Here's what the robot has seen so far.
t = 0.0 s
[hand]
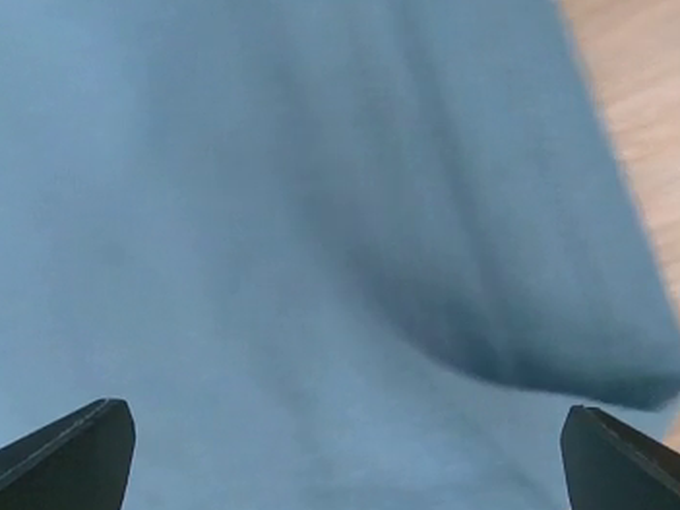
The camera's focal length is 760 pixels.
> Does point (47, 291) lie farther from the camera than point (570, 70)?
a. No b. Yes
b
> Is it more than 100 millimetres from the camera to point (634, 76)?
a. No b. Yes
b
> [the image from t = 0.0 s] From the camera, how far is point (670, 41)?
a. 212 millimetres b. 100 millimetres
a
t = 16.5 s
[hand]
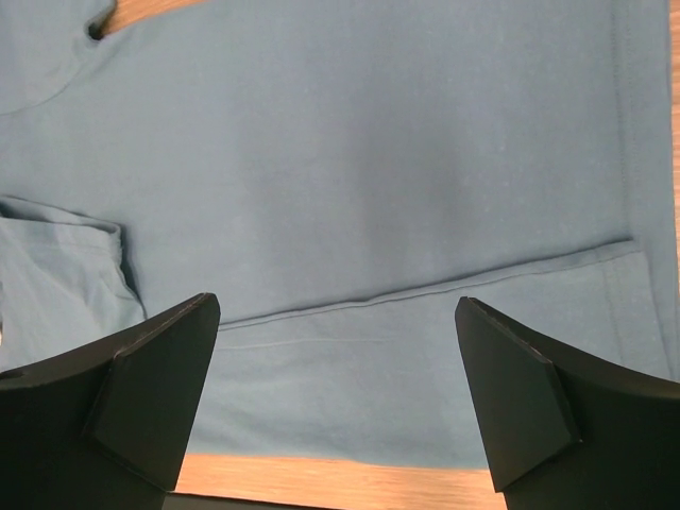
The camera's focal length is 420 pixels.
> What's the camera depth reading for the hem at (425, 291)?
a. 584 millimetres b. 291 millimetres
b
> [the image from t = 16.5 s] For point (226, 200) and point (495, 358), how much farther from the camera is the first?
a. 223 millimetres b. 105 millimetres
a
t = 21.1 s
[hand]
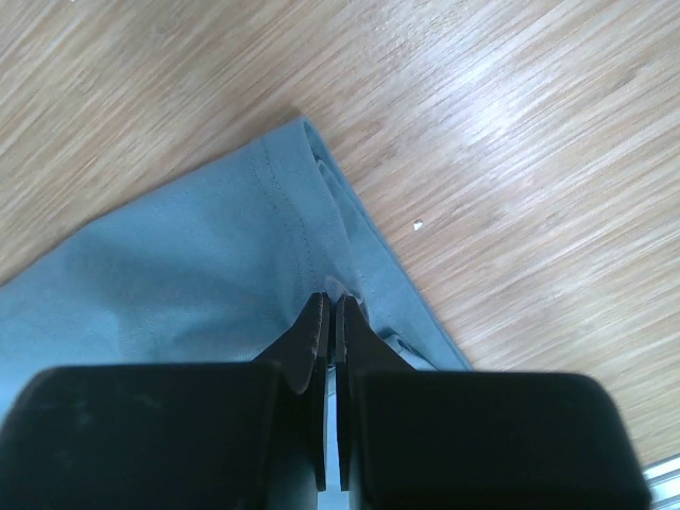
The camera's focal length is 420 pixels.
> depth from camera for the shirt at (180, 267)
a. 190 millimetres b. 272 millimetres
a
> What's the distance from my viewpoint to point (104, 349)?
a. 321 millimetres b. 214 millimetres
b
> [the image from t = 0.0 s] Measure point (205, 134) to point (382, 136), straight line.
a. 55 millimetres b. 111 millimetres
a
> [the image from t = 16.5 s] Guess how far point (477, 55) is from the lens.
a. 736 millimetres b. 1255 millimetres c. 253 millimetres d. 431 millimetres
c
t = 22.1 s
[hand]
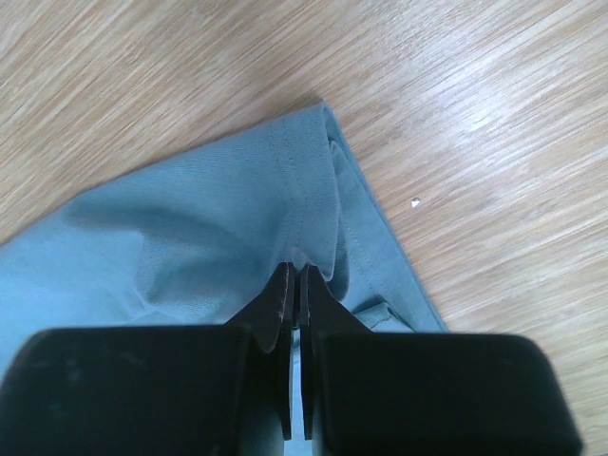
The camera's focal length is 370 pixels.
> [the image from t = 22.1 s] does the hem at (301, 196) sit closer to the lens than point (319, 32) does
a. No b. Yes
a
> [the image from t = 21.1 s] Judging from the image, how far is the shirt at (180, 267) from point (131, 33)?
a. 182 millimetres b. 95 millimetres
b
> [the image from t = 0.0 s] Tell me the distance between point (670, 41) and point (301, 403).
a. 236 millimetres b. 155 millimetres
b
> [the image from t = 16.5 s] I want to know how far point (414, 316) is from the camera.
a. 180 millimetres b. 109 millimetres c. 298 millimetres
c
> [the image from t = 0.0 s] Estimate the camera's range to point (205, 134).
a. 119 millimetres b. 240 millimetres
b
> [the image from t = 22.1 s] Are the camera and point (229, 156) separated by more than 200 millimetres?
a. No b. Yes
a
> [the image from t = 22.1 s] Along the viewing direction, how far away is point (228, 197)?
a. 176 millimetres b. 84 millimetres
a
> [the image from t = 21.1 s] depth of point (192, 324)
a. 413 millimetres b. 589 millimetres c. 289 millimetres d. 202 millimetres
d
